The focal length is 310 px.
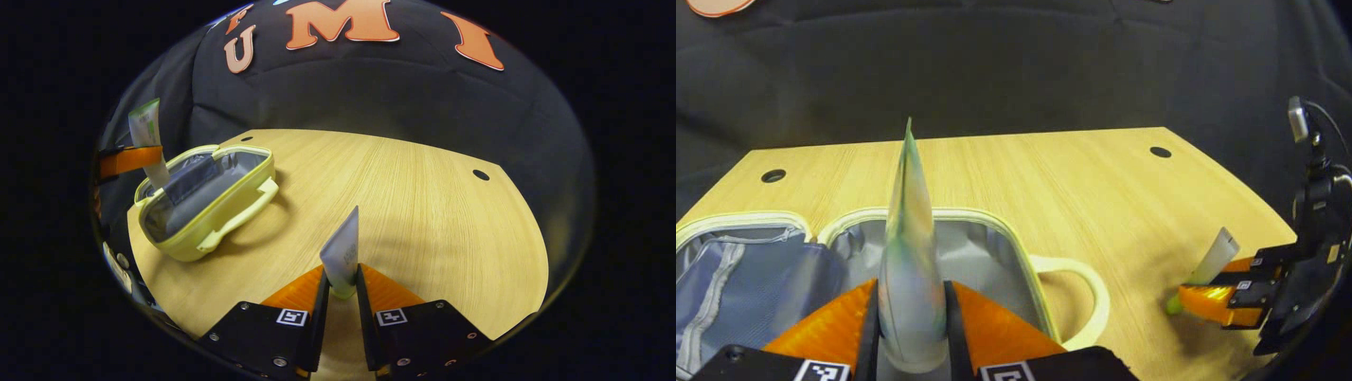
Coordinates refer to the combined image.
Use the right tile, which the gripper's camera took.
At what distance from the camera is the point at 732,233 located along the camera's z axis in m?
0.28

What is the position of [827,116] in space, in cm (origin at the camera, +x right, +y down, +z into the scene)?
(-40.0, -18.2, 54.9)

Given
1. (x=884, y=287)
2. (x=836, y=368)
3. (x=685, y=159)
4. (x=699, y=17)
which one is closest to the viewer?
(x=836, y=368)

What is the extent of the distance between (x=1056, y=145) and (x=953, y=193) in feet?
0.96

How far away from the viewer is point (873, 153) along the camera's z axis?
0.60 m

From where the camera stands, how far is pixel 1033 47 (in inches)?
22.09

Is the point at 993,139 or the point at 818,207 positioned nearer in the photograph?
the point at 818,207

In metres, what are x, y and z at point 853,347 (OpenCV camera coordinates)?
(-0.047, 0.062, 0.079)

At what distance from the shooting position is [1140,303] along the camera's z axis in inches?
13.49

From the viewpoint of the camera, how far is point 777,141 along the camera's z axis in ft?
1.81

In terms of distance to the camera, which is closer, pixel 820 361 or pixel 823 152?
pixel 820 361

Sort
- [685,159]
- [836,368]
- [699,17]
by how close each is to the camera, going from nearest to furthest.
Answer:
[836,368]
[699,17]
[685,159]

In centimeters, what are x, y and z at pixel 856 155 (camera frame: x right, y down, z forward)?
(-33.7, -8.1, 58.3)

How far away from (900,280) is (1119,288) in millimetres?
330

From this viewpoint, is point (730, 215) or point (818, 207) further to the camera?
point (818, 207)

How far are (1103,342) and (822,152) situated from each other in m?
0.68

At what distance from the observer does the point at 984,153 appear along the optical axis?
64.5cm

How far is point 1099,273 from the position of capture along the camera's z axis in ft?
1.27

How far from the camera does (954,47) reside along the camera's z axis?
1.713 feet

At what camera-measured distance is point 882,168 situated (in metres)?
0.56

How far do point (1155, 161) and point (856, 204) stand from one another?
644 mm

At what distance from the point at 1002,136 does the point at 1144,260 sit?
466 mm

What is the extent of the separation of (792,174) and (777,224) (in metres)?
0.25
